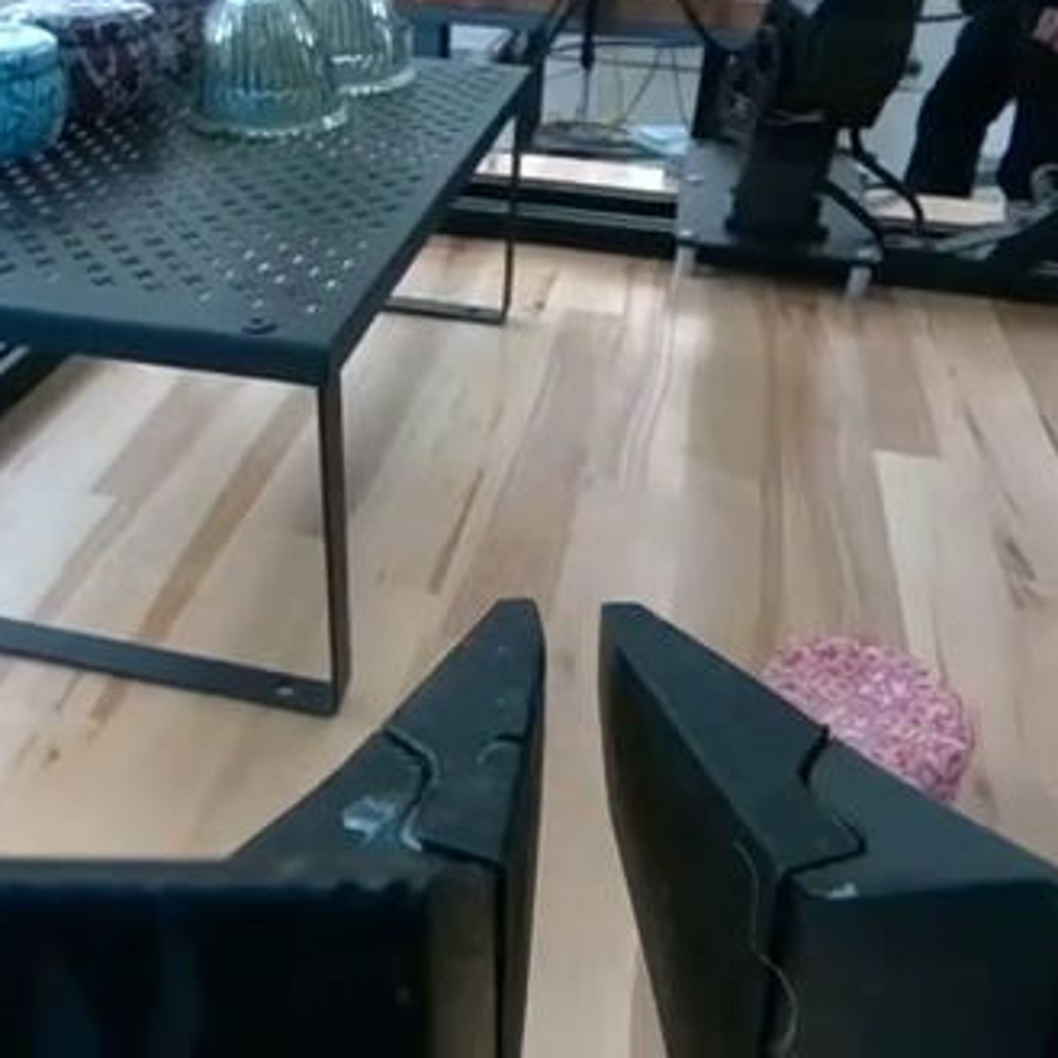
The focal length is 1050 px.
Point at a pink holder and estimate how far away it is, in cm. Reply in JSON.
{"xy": [860, 705], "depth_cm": 30.4}
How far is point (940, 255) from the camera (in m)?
0.636
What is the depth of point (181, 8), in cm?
48.0
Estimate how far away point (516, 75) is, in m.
0.509
